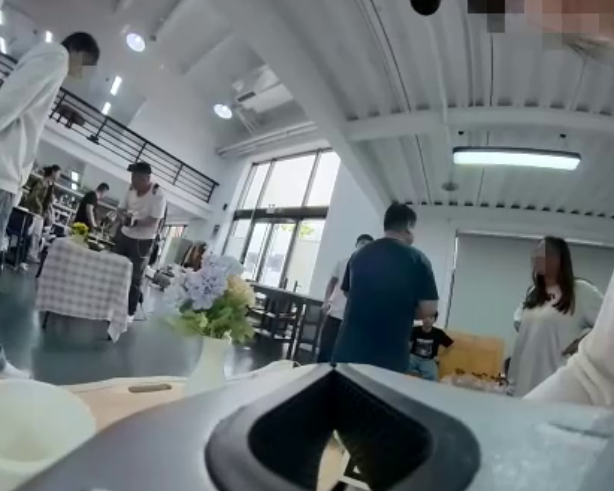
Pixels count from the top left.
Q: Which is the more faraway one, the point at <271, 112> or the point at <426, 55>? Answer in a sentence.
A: It would be the point at <271, 112>.
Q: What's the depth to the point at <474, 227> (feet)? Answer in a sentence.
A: It's about 9.4 ft away.
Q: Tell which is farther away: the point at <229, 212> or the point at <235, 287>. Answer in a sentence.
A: The point at <229, 212> is the farther one.
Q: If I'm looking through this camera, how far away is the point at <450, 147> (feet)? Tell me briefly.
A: Somewhere near 5.7 ft.
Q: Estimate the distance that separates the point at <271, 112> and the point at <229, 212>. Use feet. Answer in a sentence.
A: That's roughly 8.9 ft.
